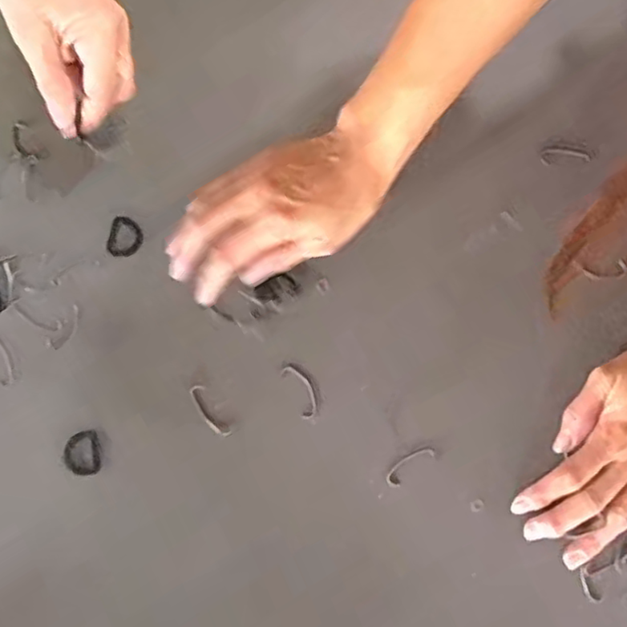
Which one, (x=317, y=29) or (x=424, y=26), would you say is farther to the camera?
(x=317, y=29)

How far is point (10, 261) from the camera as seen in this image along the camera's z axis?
45.1cm

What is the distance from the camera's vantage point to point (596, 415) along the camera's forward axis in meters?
0.403

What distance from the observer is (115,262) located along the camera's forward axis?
45.1cm

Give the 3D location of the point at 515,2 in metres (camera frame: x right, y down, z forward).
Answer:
(0.108, -0.166, 0.335)

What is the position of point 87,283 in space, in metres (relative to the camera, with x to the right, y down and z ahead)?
(-0.161, -0.022, 0.449)

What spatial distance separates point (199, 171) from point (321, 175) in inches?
5.14

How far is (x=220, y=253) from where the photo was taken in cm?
38.2

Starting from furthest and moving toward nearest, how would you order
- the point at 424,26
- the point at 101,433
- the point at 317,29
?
the point at 317,29
the point at 101,433
the point at 424,26

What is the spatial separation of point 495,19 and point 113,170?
278mm

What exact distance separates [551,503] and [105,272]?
0.341 metres

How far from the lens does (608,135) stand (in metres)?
0.462

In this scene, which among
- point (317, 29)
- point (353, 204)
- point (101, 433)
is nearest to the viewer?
point (353, 204)

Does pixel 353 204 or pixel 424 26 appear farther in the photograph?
pixel 353 204

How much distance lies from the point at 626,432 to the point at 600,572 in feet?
0.310

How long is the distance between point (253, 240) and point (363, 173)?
7.6 cm

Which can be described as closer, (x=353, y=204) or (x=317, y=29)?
(x=353, y=204)

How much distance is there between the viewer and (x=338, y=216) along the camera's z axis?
0.376m

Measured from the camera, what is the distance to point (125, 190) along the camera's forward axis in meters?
0.457

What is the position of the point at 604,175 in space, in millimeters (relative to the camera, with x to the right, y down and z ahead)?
(215, -102, 462)

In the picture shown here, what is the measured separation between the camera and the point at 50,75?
39.2 centimetres

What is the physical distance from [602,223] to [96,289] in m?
0.370

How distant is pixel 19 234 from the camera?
45.5 centimetres
